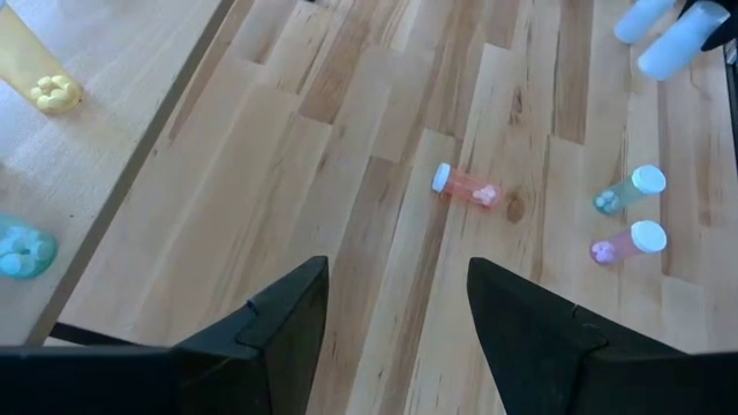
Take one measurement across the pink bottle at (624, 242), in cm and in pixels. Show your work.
Actual size ≈ 6.3 cm
Edges: (591, 251), (664, 232)
Size in the image = √((664 − 591)² + (251 − 232)²) = 75 px
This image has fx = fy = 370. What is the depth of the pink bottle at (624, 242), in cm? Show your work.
Depth = focal length × actual size ÷ size in the image = 370 × 6.3 ÷ 75 = 31.1 cm
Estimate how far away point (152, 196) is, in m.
0.33
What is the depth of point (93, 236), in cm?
17.2
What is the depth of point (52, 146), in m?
0.18
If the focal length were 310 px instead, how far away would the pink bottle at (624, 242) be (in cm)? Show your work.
Depth = focal length × actual size ÷ size in the image = 310 × 6.3 ÷ 75 = 26.0 cm
